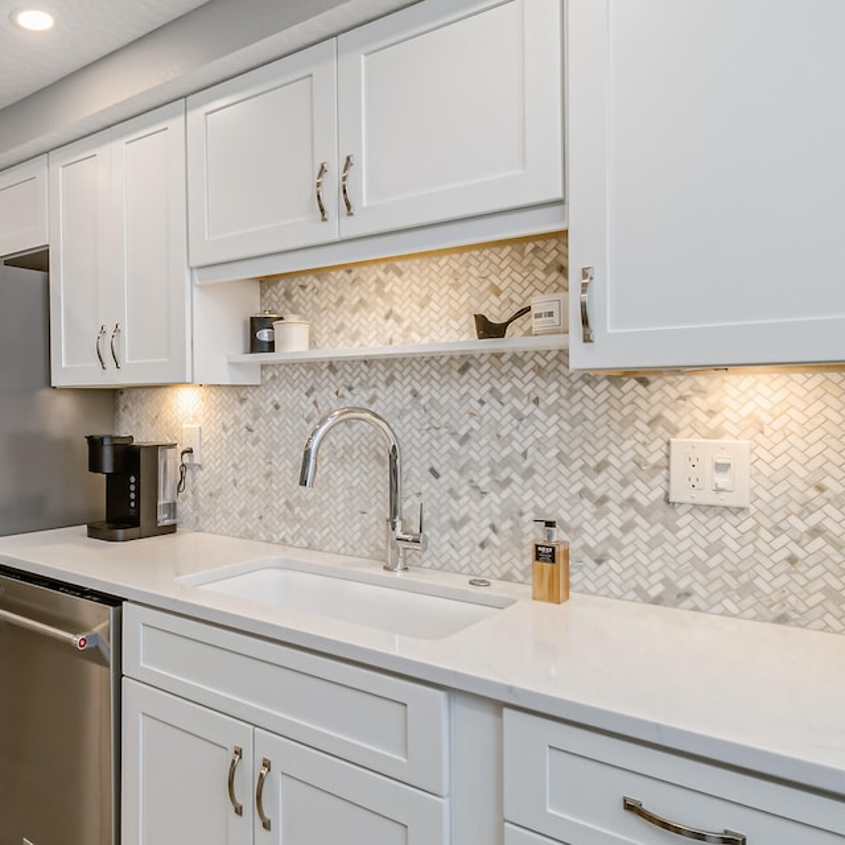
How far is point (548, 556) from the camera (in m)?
1.488
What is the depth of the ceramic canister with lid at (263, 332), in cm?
212.7
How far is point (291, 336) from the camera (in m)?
2.016
